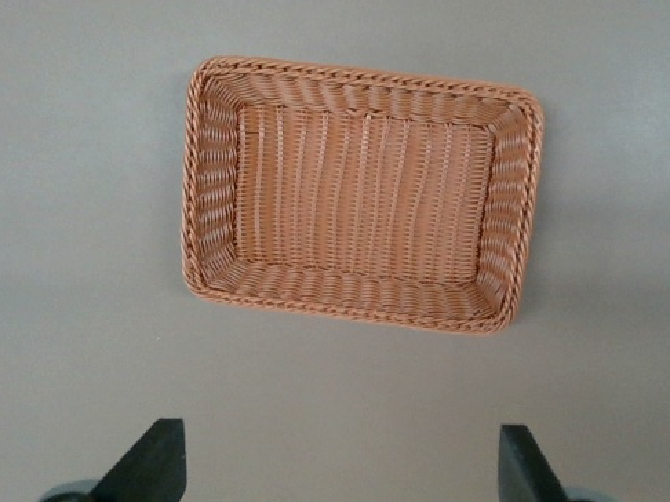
Operator: Is the width of the brown basket above 400 mm? Reply YES or NO.
Robot: NO
Operator: How long is the brown basket in reality, in millimetres? Roughly is fine.
Robot: 342 mm
Operator: How far away from the viewer does the brown basket sit, in millimetres? Roughly is fine.
Robot: 582 mm
